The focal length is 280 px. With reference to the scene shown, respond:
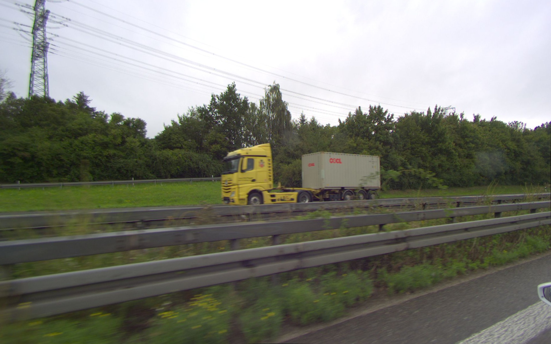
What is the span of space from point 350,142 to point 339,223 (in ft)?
120

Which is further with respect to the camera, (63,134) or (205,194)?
(63,134)

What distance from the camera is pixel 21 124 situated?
3687 centimetres

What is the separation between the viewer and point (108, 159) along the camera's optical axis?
3661cm

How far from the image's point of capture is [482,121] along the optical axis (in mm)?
68319

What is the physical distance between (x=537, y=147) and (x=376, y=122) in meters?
64.1

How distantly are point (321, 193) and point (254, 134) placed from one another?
1440 inches

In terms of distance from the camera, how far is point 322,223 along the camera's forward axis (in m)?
3.83

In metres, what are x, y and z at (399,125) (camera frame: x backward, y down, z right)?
(-46.41, -7.67, 20.05)

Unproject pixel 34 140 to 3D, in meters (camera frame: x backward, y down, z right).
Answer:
(-31.33, -3.64, -26.99)

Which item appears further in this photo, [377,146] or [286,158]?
[377,146]

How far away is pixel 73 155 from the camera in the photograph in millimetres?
34002

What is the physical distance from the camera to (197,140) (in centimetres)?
5338

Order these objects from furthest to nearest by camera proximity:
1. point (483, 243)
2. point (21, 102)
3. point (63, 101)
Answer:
point (63, 101) → point (21, 102) → point (483, 243)

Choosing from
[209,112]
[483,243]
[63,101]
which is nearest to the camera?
[483,243]

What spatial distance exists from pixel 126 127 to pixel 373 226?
43.4 metres

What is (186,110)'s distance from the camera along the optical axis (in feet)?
158

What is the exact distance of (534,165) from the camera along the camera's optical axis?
64920 mm

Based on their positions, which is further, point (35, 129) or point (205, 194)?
point (35, 129)

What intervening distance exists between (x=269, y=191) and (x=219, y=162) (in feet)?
96.8

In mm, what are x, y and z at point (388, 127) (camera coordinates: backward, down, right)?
(-42906, -6811, 16879)

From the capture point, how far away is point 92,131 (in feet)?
117

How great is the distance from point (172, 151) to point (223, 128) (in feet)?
32.3
